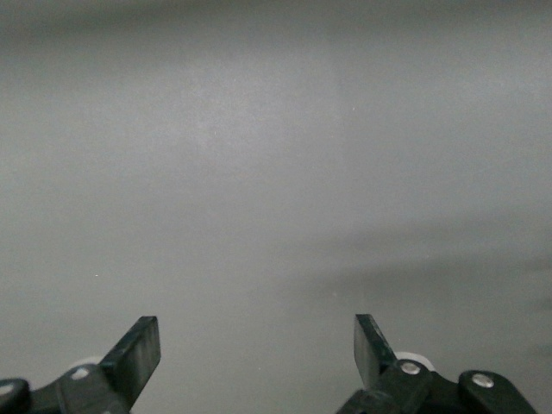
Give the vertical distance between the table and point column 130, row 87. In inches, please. Its height is 0.0 inches.
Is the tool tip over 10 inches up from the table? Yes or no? yes
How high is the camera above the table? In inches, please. The camera is at 20.7 inches.
